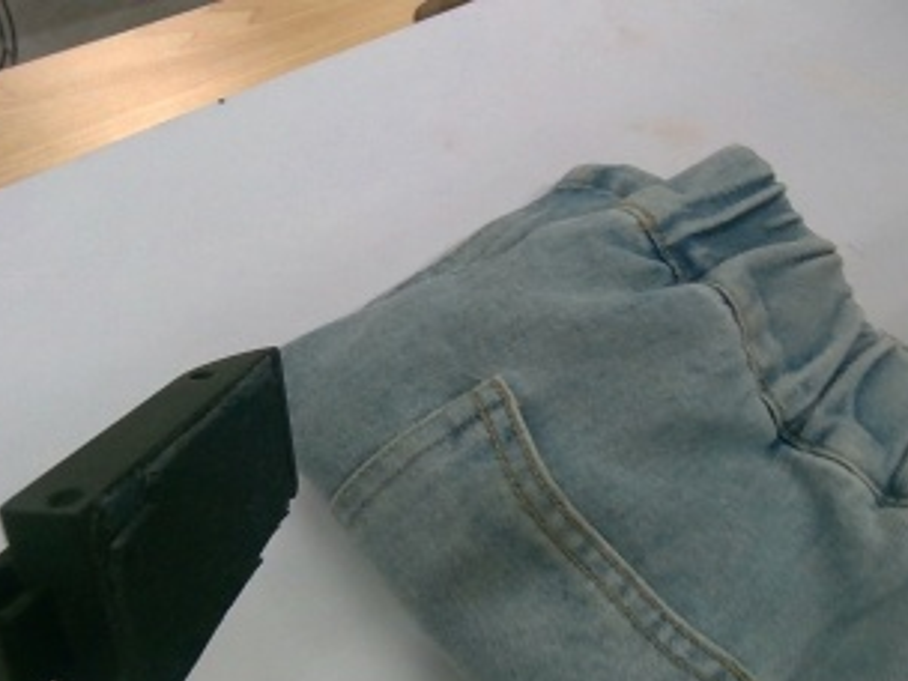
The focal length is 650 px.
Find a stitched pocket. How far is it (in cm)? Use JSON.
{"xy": [551, 619], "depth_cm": 14.6}
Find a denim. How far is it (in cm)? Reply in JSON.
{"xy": [613, 419], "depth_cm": 16.3}
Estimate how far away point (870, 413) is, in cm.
17.8
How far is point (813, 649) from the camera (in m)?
0.15
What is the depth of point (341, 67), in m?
0.30
